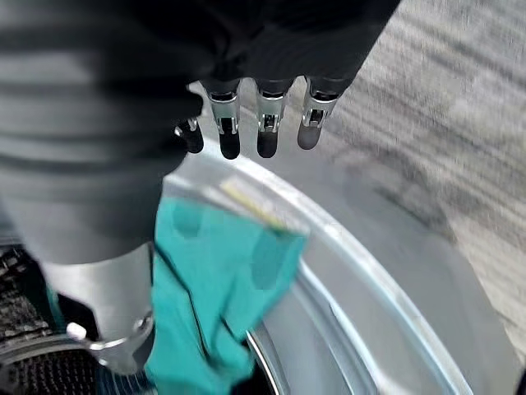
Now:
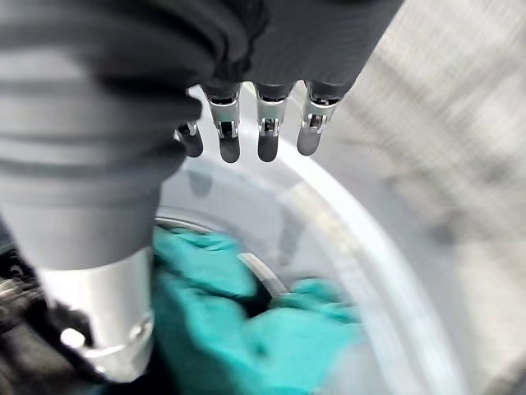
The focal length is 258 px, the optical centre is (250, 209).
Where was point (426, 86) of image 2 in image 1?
hidden
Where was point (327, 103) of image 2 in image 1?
on the gripper
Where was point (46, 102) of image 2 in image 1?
on the gripper
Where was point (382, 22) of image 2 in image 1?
on the gripper
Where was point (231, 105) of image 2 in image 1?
on the gripper
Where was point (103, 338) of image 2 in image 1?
on the gripper
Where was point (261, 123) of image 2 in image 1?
on the gripper
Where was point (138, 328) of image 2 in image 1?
on the gripper
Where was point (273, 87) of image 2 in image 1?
on the gripper
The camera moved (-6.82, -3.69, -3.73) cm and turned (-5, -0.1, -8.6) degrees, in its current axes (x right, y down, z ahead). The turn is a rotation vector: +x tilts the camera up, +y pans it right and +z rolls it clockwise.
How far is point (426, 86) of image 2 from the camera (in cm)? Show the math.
Match in image 1: hidden, so can't triangulate
Estimated depth ~ 34.1 cm
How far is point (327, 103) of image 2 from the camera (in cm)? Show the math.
Match in image 1: it moves with the camera, so can't triangulate
Estimated depth ~ 11.6 cm
